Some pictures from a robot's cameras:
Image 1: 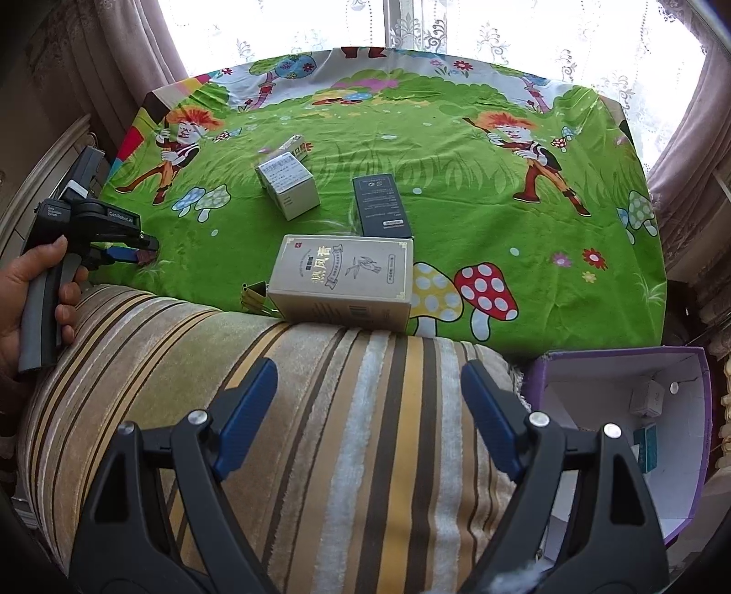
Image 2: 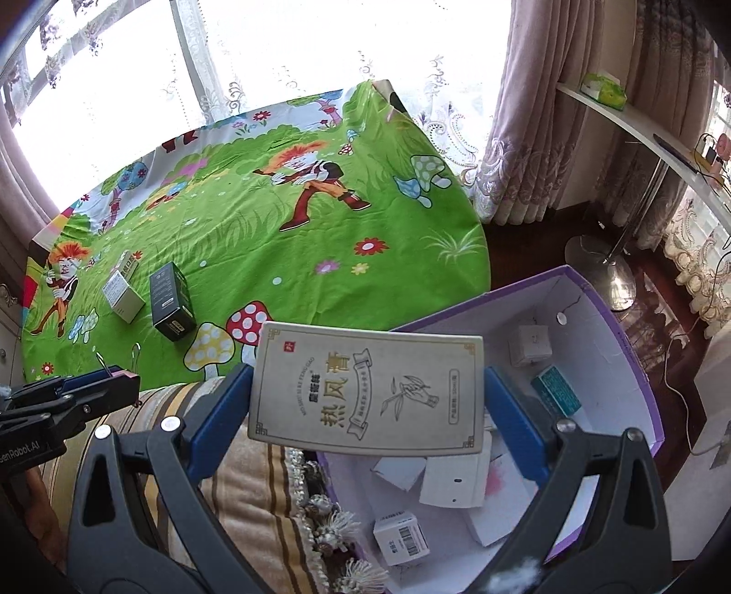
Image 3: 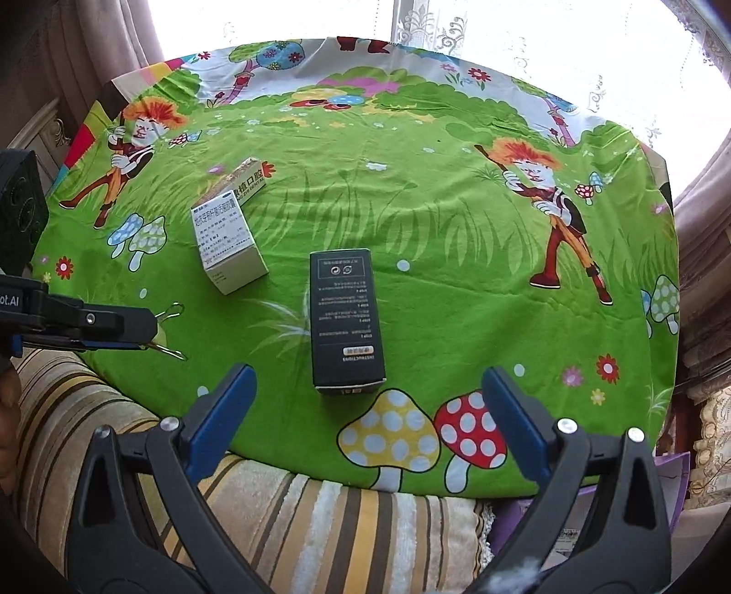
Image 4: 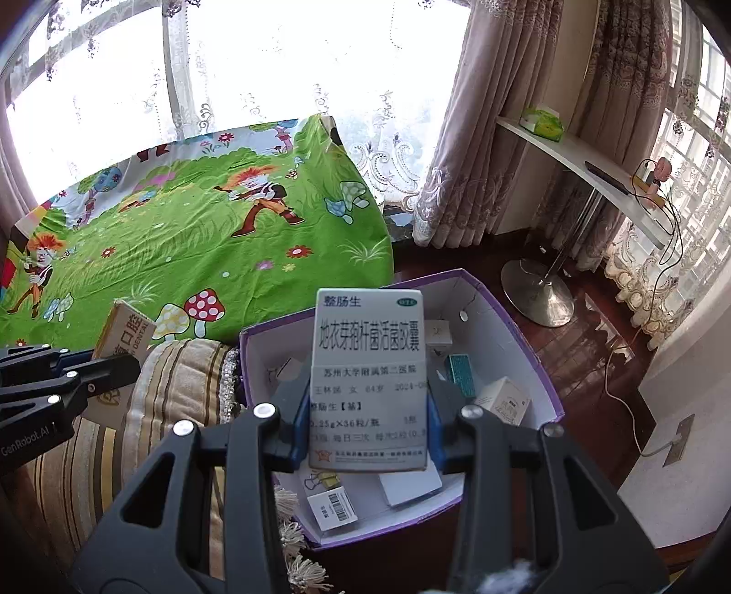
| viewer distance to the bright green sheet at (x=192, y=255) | 0.369 m |
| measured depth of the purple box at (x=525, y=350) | 0.300 m |
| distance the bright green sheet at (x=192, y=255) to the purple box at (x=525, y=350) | 0.484 m |
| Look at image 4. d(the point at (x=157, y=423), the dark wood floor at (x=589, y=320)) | 1.727 m |
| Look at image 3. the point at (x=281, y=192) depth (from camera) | 0.254 m |
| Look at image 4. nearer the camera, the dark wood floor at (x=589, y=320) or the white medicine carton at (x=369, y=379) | The white medicine carton |
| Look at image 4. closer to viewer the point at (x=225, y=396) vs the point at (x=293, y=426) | The point at (x=293, y=426) |
